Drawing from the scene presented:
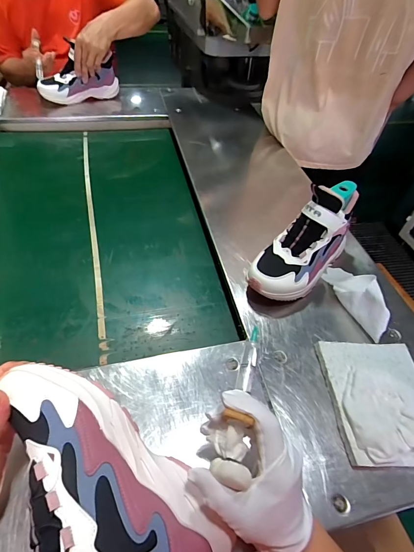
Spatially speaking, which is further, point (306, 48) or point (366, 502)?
point (306, 48)

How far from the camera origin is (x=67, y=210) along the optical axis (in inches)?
27.60

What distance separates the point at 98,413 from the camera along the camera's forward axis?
0.946ft

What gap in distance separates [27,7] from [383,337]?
1.385 m

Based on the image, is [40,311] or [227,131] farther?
[227,131]

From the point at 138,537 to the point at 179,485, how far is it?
49mm

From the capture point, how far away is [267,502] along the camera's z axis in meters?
0.257

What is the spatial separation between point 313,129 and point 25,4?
3.300 feet

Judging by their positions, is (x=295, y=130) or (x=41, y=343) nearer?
(x=41, y=343)

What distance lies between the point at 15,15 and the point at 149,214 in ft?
3.109

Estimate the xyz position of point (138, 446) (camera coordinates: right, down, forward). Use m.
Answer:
(-0.064, 0.158, 0.294)

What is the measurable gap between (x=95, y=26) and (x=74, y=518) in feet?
3.533

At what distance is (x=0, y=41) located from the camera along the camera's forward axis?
109.0 cm

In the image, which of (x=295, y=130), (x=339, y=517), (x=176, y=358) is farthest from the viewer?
(x=295, y=130)

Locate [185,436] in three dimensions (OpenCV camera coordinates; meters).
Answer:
(-0.026, 0.193, 0.382)

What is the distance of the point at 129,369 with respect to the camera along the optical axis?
43.5 cm

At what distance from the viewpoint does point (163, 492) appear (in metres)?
0.273

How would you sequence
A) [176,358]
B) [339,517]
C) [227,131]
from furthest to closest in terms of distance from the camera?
[227,131] → [176,358] → [339,517]

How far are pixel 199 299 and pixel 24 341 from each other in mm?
285

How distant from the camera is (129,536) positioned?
0.241 m

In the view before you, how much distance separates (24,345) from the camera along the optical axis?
19.10 inches

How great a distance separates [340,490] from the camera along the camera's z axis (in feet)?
1.187

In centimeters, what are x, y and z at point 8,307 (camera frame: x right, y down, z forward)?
(-32.9, 5.2, 52.6)
